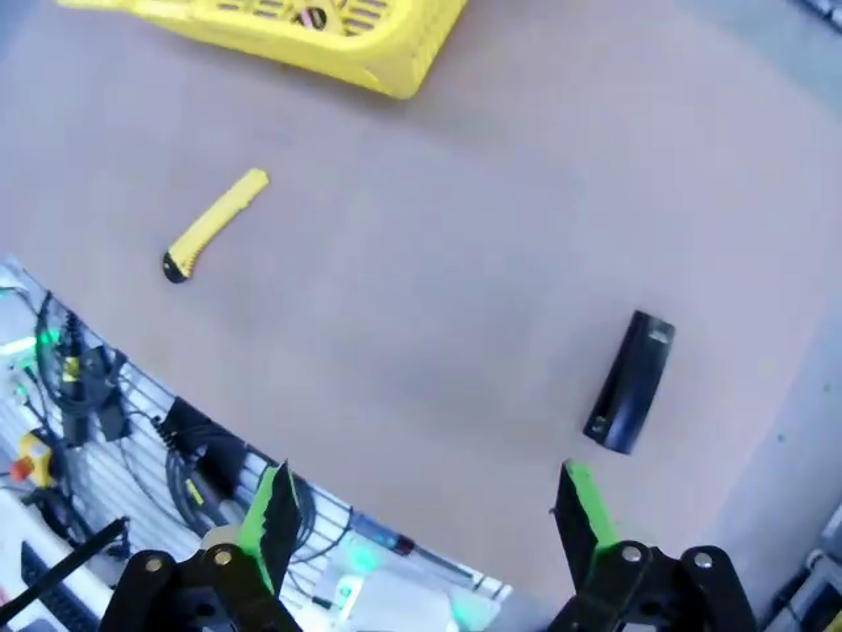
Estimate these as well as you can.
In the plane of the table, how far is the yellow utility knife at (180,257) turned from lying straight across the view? roughly 38 degrees
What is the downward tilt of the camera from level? roughly 80 degrees
